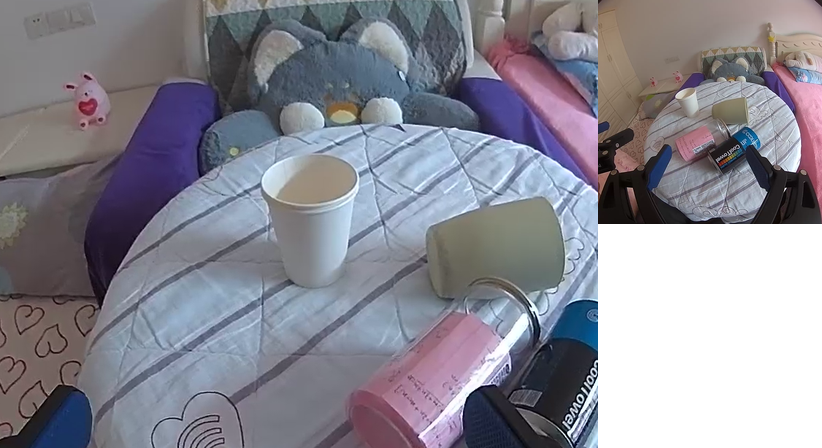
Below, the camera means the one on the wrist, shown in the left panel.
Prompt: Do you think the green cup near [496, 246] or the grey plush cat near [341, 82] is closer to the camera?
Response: the green cup

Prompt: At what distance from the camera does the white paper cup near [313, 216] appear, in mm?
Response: 318 mm or so.

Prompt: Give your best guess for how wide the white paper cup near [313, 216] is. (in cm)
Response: Roughly 6 cm.

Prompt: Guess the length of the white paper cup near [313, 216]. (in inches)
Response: Estimated 4 in.

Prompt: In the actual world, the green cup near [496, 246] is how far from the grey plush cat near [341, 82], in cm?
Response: The distance is about 74 cm.

